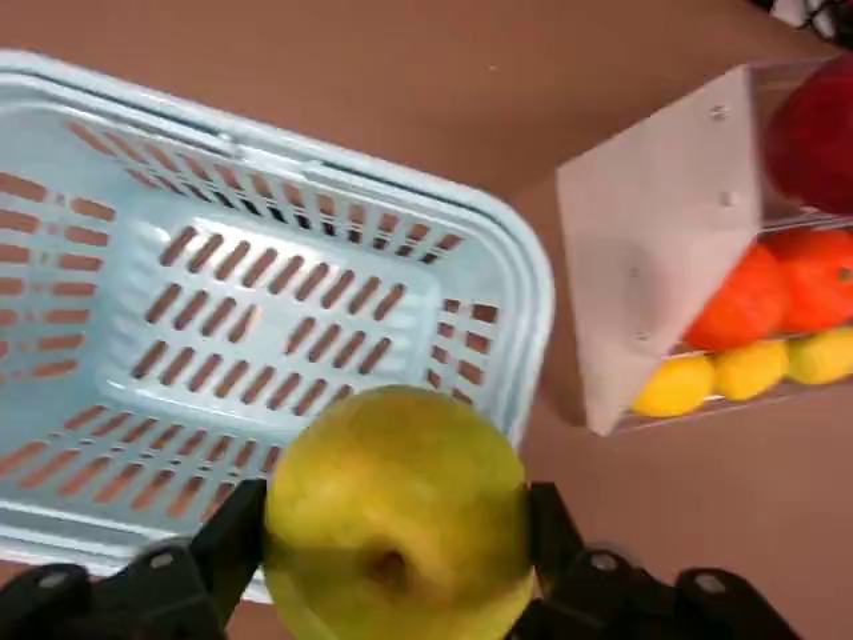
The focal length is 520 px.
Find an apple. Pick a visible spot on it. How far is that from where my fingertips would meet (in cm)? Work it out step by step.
Where the fingertips would meet: at (401, 495), depth ≈ 15.6 cm
Apple: at (395, 519), depth ≈ 12.3 cm
Forward = object depth - fingertip depth = 12.3 - 15.6 = -3.3 cm
Right of the fingertips ≈ 0.0 cm
Down from the fingertips ≈ -0.5 cm
Total distance = √(forward² + right² + down²) = √((-3.3)² + 0.0² + (-0.5)²) = 3.3 cm
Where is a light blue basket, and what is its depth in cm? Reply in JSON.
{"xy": [217, 274], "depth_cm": 41.5}
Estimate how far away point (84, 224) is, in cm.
37.7
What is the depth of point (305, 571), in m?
0.128
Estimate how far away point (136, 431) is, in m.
0.368
